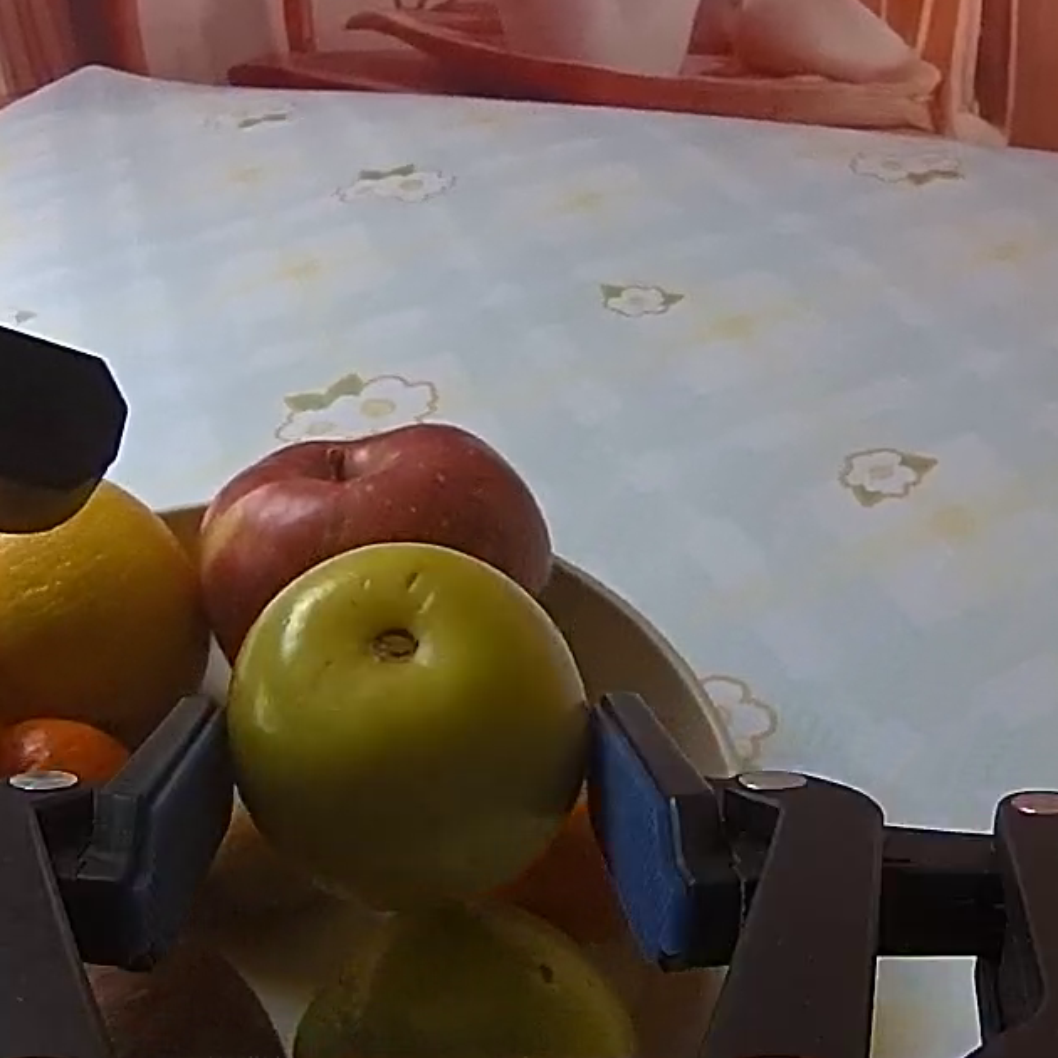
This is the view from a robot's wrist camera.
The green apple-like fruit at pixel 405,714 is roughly four centimetres across.
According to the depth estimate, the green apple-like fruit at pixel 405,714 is thirteen centimetres from the camera.
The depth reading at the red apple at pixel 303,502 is twenty-two centimetres.
